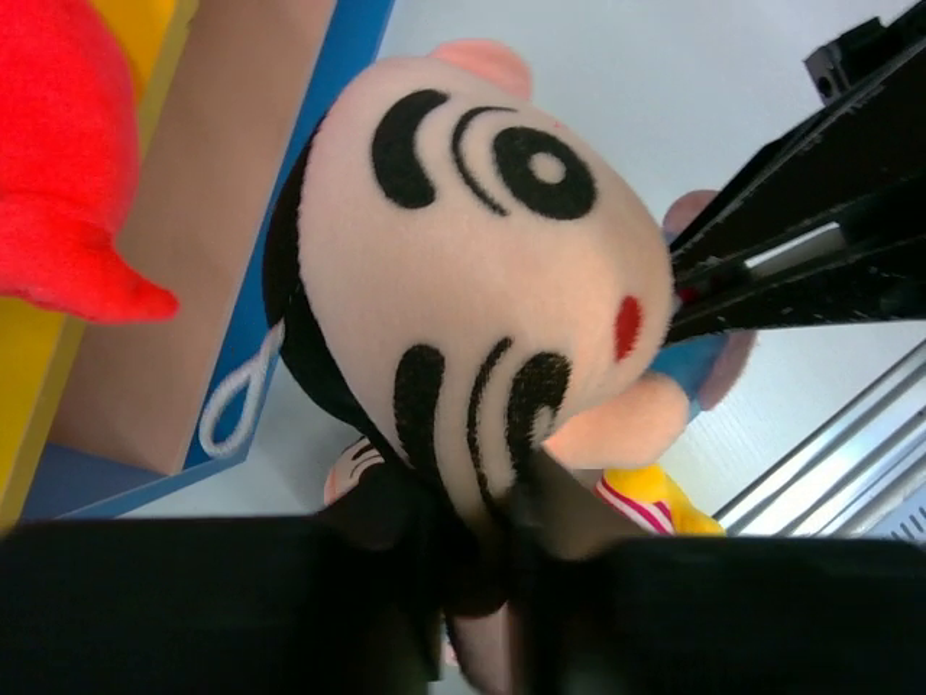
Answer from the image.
Query: side-to-side offset of the yellow top board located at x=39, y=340 from fingertips
Use millimetres. Just the number. Use signs: + is right.
Result: -140
Query: the depth at the yellow top board in millimetres? Just the number.
Result: 180
